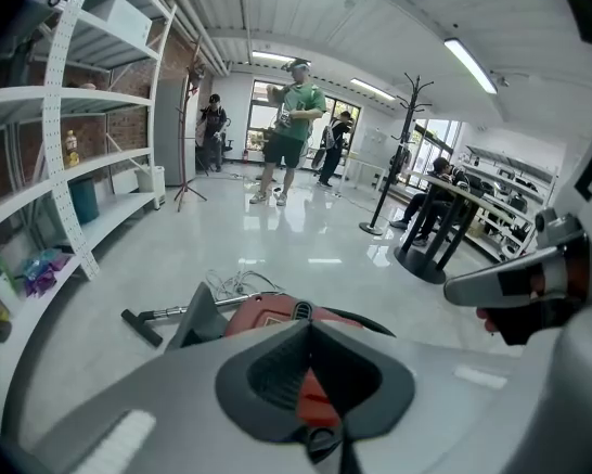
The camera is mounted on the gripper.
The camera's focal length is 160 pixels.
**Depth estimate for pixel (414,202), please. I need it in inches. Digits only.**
65.3

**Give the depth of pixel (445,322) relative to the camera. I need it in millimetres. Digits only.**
677

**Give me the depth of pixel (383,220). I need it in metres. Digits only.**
2.073

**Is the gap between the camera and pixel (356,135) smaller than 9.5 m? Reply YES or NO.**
YES

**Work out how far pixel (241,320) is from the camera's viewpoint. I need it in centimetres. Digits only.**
23.0

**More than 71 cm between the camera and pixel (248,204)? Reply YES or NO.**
YES

